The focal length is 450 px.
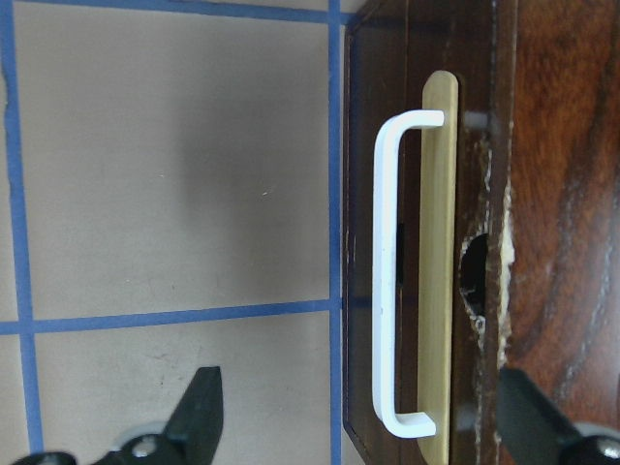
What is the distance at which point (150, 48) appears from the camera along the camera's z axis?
33.5 centimetres

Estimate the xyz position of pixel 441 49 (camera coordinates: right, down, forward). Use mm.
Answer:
(64, -92, 225)

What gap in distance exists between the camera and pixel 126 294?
0.346 meters

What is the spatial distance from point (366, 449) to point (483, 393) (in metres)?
0.180

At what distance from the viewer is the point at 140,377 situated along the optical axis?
35.5 centimetres

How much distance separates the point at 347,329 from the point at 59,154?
0.861 feet

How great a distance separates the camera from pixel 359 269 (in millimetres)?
344

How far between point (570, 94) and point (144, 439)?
0.192 meters

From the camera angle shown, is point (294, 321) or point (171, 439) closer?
point (171, 439)

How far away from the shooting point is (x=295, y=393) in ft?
1.270

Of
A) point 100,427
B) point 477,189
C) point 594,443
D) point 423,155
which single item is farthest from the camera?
point 100,427

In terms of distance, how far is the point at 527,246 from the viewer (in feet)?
0.600

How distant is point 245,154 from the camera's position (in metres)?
0.358

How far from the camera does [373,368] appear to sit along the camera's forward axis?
23.3 cm

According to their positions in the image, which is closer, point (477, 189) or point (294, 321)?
point (477, 189)

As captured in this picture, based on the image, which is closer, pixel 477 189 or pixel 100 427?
pixel 477 189

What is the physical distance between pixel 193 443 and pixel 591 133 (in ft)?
0.614

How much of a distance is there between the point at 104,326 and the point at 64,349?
3.2 centimetres

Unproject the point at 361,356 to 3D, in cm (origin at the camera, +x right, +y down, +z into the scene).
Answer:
(3.8, 9.5, 35.0)

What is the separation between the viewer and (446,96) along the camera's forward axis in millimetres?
215

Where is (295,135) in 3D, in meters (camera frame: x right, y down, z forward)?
(-0.014, -0.081, 0.367)

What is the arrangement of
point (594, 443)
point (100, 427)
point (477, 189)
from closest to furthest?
point (594, 443)
point (477, 189)
point (100, 427)

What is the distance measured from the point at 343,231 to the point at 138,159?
172mm
